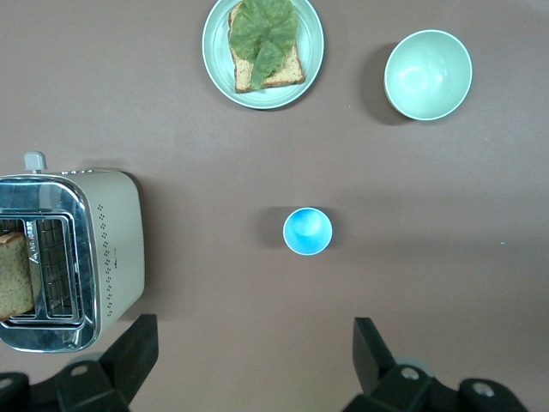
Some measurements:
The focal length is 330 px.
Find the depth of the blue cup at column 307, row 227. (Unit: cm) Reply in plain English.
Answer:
It's 60.0 cm away.
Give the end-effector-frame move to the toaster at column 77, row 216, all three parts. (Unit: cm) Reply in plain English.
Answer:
Travel 25.2 cm to the left, 2.9 cm up and 27.2 cm forward.
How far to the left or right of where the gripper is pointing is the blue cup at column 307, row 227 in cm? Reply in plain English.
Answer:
Looks like 6.4 cm to the right.
